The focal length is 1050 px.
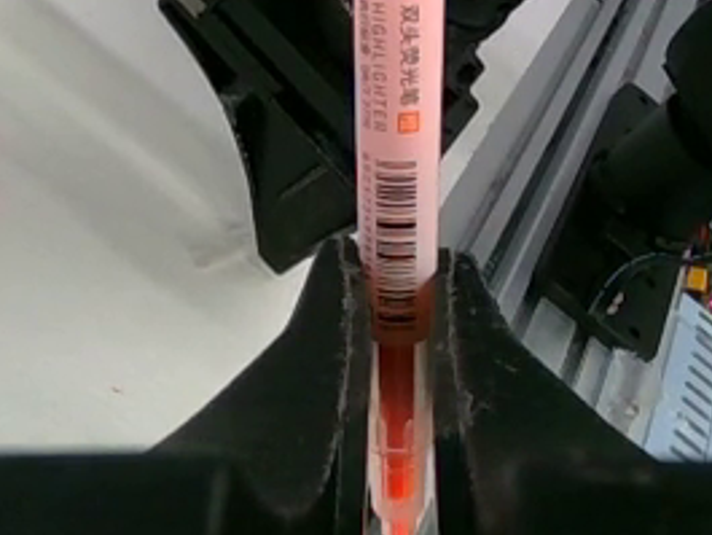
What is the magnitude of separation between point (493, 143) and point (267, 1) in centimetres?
25.2

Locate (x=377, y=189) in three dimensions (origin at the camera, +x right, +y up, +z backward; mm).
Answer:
(3, 9, -123)

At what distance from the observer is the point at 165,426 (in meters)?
0.09

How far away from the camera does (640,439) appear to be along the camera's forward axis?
8.2cm

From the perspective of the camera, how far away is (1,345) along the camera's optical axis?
34.5 centimetres

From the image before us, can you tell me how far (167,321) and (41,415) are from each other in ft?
0.19

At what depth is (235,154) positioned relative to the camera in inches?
17.27

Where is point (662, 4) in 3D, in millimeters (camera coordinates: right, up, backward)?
(224, 192, -736)

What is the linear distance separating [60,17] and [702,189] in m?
0.31

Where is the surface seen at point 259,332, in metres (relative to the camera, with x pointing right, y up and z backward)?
(-0.035, -0.023, -0.400)

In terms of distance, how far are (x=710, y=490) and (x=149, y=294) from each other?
1.175 feet

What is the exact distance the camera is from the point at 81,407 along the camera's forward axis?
0.35 metres

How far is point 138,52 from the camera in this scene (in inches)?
17.38

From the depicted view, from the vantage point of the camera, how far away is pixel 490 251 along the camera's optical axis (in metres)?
0.50

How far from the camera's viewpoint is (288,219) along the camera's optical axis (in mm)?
374

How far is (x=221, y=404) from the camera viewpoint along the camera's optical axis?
9.6 cm

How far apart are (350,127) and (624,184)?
24.6 cm
